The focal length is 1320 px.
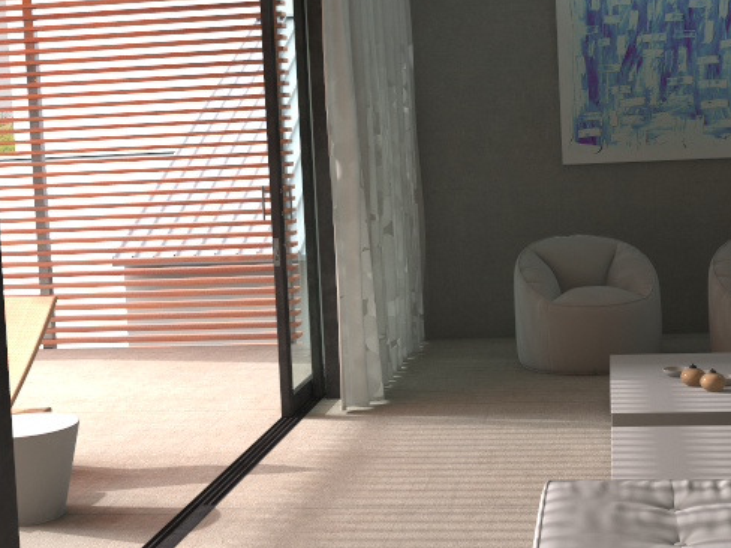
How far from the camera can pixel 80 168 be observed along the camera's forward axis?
62.0 ft

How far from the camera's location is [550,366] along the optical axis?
319 inches

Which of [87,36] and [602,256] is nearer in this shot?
[602,256]

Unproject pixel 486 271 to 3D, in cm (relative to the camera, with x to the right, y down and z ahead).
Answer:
(87, -2, 955)

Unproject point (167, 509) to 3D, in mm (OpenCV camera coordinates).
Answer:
(-845, 1003, 5759)

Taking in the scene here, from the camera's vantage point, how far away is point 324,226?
7.65 m

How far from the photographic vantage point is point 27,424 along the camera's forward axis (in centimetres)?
575

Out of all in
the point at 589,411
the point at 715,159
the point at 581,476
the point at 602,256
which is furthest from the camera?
the point at 715,159

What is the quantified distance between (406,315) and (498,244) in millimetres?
1035

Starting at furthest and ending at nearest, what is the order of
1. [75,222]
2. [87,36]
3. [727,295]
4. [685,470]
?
[75,222], [87,36], [727,295], [685,470]

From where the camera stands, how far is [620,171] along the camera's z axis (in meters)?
9.29

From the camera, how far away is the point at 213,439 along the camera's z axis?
7005mm

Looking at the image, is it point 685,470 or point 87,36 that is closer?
point 685,470

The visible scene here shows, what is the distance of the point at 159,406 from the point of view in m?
7.92

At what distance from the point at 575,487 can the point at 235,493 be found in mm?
2087

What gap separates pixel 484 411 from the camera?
7.23 m

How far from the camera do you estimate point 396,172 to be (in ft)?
28.3

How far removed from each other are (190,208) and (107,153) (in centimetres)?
574

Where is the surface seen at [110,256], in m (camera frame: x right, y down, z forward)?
(-3.12, -0.22, 16.34)

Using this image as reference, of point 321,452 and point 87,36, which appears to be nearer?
point 321,452

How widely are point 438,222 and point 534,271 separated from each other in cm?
139

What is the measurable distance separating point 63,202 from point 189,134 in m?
8.48

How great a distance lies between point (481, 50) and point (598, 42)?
0.83 meters
